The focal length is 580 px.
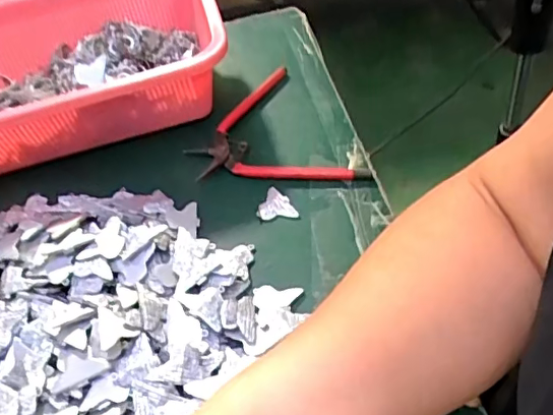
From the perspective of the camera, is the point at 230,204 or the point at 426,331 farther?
the point at 230,204

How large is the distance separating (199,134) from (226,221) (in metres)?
0.12

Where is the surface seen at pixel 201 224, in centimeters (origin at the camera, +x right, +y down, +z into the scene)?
(-5.4, 1.2, 41.8)

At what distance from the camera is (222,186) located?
44.3 centimetres

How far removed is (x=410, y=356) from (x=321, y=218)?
15.6 centimetres

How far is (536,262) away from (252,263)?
7.08 inches

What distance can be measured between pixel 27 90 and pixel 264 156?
0.717 feet

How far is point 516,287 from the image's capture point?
28.2cm

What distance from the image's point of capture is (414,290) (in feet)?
0.91

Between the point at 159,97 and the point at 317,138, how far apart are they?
5.16 inches

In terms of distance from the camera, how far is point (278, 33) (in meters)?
0.57

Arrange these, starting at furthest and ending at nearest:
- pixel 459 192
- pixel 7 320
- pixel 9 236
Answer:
pixel 9 236 → pixel 7 320 → pixel 459 192

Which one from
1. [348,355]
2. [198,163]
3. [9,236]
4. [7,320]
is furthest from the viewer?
[198,163]

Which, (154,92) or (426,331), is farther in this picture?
(154,92)

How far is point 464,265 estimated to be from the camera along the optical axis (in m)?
0.28

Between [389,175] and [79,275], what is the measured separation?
1.31 meters

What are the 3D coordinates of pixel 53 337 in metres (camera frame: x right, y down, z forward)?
(-0.134, 0.078, 0.346)

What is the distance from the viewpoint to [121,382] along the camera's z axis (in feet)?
1.06

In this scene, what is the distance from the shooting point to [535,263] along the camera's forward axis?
283 mm

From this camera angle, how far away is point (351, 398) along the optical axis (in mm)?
250

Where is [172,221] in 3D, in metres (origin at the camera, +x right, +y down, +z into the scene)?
(-0.075, 0.010, 0.412)

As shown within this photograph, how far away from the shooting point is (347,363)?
0.26m

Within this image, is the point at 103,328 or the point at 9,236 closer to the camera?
the point at 103,328
